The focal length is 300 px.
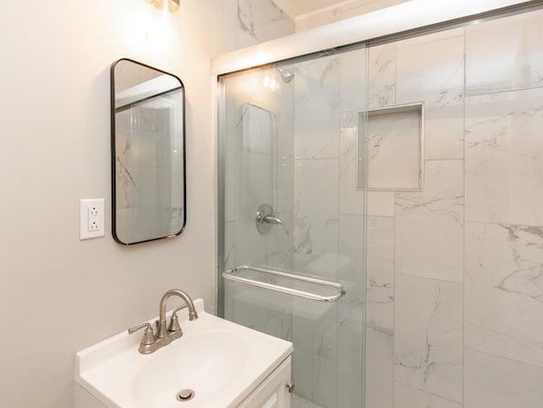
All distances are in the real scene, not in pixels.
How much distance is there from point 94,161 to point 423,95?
164 cm

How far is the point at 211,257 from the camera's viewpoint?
1.48 meters

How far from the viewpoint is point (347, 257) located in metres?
1.30

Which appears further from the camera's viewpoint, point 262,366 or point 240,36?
point 240,36

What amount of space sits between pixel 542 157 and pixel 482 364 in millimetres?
1082

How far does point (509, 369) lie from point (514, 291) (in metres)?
0.40

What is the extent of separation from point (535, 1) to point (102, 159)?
142cm

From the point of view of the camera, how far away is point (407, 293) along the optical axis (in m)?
1.74

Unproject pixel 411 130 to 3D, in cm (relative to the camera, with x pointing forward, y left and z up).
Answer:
(175, -82, 43)

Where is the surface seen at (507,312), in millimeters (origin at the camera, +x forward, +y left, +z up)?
(1507, -1177, -544)

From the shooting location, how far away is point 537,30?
55.0 inches

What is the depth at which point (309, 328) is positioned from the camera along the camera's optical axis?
4.63 feet

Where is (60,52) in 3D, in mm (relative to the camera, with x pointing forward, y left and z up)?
(869, 633, 455)

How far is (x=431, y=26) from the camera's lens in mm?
993

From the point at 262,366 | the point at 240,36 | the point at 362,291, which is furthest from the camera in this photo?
the point at 240,36

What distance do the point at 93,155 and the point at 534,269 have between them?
1972 millimetres

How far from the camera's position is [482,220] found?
1.55m

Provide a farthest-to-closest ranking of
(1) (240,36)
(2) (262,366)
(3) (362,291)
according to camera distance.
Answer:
(1) (240,36) → (3) (362,291) → (2) (262,366)

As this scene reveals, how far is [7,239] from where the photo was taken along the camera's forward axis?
2.55 ft

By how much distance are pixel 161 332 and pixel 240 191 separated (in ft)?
2.40

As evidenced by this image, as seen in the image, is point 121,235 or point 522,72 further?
point 522,72

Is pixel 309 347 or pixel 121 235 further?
pixel 309 347

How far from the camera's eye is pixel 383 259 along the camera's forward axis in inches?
70.8
